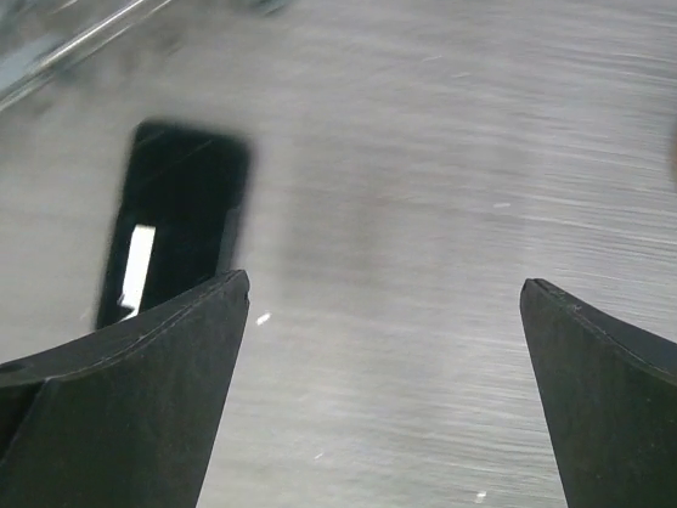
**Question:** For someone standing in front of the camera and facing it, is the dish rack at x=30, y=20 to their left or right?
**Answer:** right

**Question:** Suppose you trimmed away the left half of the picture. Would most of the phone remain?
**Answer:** no

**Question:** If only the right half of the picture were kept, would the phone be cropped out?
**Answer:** yes

